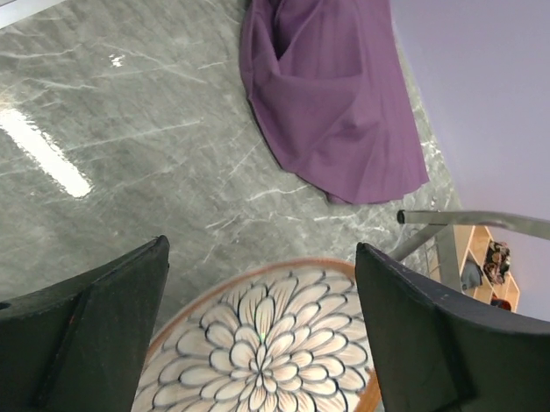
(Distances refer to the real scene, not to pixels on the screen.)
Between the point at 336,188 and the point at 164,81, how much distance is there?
233 millimetres

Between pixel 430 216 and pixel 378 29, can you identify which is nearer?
pixel 378 29

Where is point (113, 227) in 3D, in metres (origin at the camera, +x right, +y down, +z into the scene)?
(-0.133, 0.018, 0.281)

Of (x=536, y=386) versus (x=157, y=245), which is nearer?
(x=536, y=386)

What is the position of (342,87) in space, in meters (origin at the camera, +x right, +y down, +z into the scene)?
(0.067, -0.118, 0.342)

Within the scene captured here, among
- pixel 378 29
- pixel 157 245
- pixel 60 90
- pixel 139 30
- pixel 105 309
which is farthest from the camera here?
pixel 378 29

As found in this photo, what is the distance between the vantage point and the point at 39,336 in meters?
0.068

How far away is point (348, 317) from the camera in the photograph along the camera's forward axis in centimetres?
26.4

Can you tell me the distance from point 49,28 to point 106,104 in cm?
6.4

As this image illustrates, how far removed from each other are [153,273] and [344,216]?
0.364 m

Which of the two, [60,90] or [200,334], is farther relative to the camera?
[60,90]

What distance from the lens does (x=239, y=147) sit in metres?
0.361

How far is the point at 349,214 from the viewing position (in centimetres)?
47.5

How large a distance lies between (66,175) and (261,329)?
0.186 metres

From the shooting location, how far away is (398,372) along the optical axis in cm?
9.7

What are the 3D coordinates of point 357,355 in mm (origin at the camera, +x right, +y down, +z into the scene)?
(66, 120, 274)

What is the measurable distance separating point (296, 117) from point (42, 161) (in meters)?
0.224

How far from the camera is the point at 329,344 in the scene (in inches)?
10.64

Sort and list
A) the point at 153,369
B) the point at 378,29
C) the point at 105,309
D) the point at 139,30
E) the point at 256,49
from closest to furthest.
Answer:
the point at 105,309 < the point at 153,369 < the point at 139,30 < the point at 256,49 < the point at 378,29

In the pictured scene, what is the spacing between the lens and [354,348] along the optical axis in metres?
0.273

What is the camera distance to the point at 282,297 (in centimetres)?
22.7

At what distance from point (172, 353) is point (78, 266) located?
0.123 m

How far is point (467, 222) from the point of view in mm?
468
